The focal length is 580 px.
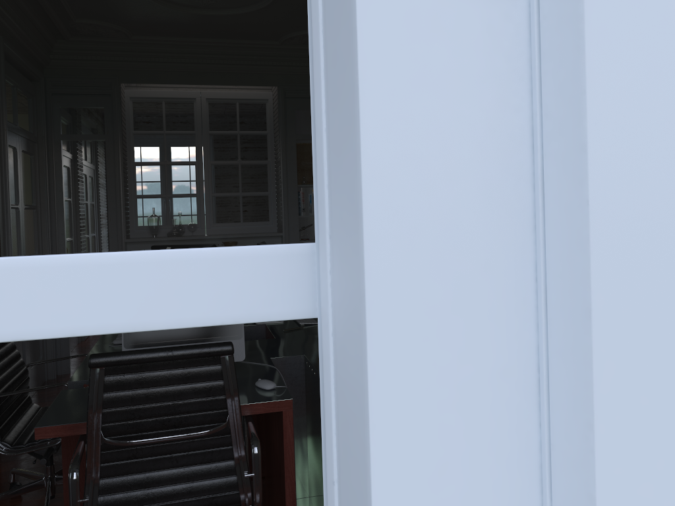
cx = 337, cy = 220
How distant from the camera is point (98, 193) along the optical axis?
8.25 meters

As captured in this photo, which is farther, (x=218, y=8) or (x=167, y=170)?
(x=167, y=170)

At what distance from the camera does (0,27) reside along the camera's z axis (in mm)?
4061

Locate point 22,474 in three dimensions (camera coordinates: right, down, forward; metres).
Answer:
(-1.60, 1.29, 2.96)

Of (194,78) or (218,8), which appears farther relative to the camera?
(194,78)

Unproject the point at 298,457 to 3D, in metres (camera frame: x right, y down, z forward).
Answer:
(-0.19, 1.13, 2.79)

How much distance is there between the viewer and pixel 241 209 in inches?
238

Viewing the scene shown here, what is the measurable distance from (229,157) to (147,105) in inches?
37.2

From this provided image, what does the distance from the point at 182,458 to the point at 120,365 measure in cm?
41

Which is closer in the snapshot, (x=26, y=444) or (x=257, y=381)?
(x=257, y=381)

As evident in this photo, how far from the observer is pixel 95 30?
16.1 feet

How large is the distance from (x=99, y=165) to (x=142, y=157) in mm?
2857

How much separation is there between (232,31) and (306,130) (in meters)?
3.08

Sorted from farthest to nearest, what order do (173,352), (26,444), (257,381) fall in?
(26,444)
(257,381)
(173,352)

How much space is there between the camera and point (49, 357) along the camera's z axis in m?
5.16

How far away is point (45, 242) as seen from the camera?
514 centimetres

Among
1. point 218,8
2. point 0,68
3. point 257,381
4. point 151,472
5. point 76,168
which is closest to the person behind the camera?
point 151,472

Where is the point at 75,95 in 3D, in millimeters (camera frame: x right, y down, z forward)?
(-2396, -1145, 5337)

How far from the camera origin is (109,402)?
175 cm

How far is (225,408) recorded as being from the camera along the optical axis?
186cm

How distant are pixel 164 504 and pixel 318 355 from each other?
3.43 ft

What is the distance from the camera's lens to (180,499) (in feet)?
6.19

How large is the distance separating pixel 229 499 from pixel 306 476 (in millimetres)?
941
